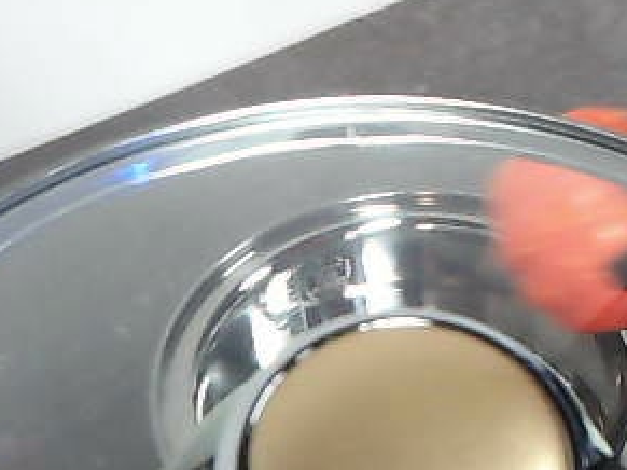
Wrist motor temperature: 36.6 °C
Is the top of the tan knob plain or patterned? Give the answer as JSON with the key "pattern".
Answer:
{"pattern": "plain"}
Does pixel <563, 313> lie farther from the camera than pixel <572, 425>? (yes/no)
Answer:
Yes.
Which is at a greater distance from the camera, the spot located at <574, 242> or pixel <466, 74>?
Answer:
pixel <466, 74>
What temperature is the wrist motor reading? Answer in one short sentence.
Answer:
The wrist motor is reading 36.6 °C.
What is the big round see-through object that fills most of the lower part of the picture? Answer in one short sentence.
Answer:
It looks like a clear lid for a pot or pan.
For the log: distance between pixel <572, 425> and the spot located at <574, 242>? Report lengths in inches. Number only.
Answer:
4.5
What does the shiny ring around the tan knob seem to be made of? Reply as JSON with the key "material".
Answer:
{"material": "metal"}
